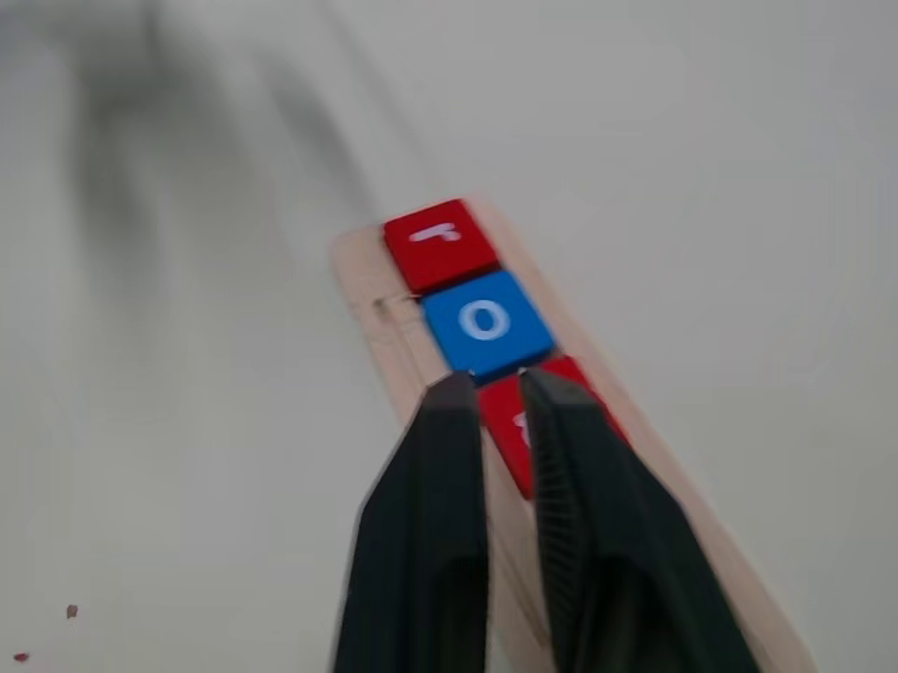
Looking through the camera, how would the blue block at (487,328) have to move, left/right, up/down and forward/back, to end up at the wooden tray at (403,347)? A rough figure will do.
left 26 millimetres; down 6 millimetres; forward 4 millimetres

Does the blue block at (487,328) come in narrower than 67 millimetres? Return a boolean.
true

